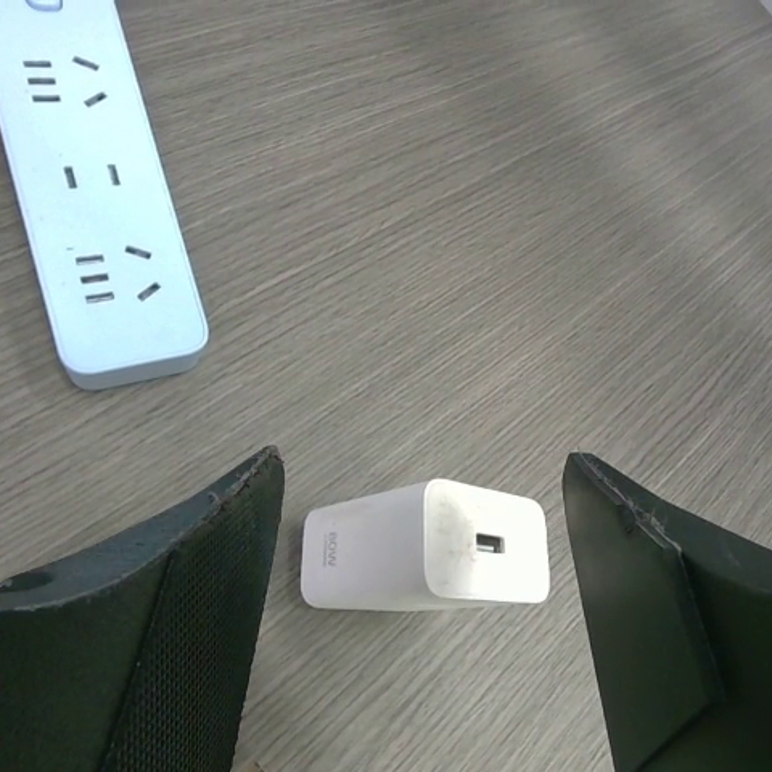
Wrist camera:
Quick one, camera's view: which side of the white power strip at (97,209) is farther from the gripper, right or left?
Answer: Left
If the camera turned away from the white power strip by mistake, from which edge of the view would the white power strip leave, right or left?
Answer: Left
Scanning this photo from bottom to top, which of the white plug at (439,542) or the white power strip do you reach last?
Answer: The white power strip
